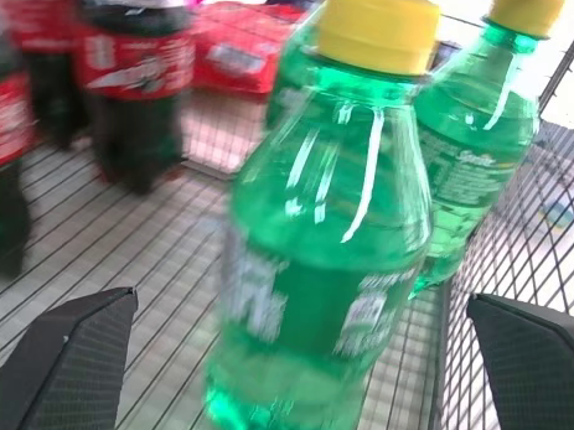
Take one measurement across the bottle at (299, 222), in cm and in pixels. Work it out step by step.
Real size ≈ 5.7 cm
Edge pixels: (229, 213), (428, 241)
Size in the image = √((428 - 229)² + (241 - 213)²) = 201 px
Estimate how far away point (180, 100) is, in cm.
30.0
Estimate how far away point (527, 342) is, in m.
0.081
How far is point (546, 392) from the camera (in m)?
0.075
